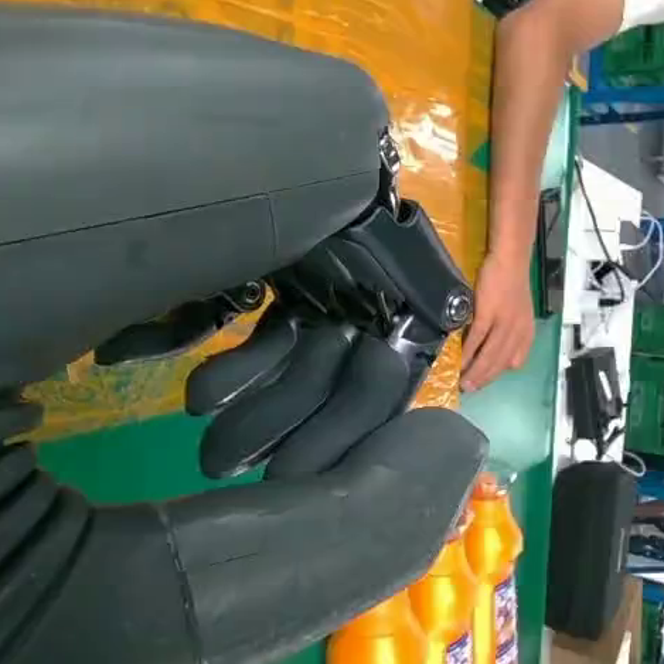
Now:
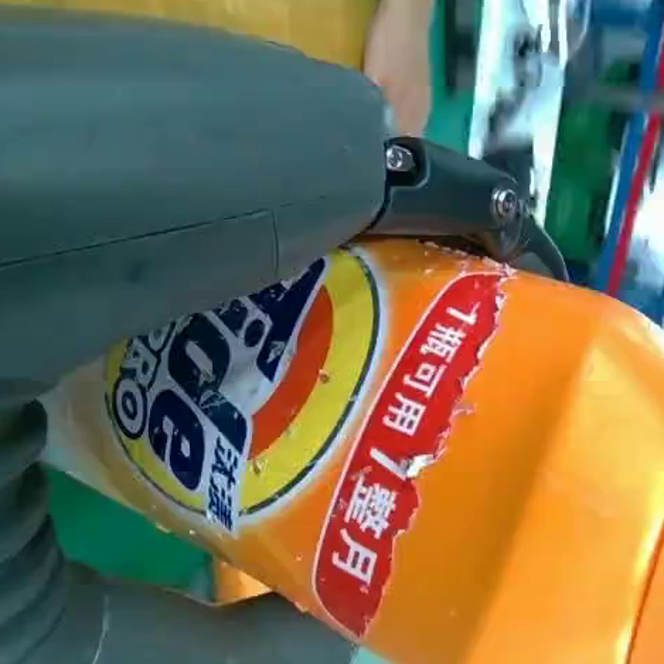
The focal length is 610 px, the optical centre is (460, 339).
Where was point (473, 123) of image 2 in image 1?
[561, 341]
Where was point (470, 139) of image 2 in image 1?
[559, 355]
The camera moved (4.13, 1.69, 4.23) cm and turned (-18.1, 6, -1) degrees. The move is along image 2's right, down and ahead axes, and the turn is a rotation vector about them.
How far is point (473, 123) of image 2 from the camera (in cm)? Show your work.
In image 1: (561, 341)
Lens distortion: small
Without the rotation = (561, 341) rotated by (18.1, -6, 1) degrees = (501, 144)
Parallax in x = 501 - 473 = 28 px
Pixels from centre = 501 - 460 = 41 px
Depth = (focal length · move right - pixels from centre · move ahead) / parallax = (610 · 4.13 - 41 · 4.23) / 28 = (2519.3 - 173.43) / 28 = 2345.87 / 28 = 83.8 cm
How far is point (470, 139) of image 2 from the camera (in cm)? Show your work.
In image 1: (559, 355)
Lens distortion: small
Without the rotation = (559, 355) rotated by (18.1, -6, 1) degrees = (498, 159)
Parallax in x = 498 - 470 = 28 px
Pixels from centre = 498 - 460 = 38 px
Depth = (focal length · move right - pixels from centre · move ahead) / parallax = (610 · 4.13 - 38 · 4.23) / 28 = (2519.3 - 160.74) / 28 = 2358.56 / 28 = 84.2 cm
